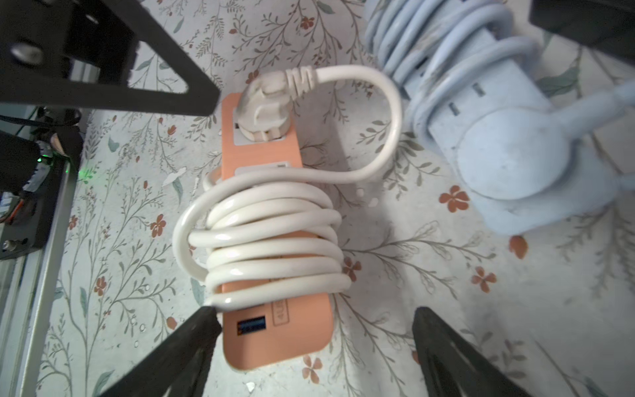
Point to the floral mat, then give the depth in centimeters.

(412, 285), 13.7 cm

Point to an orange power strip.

(274, 348)

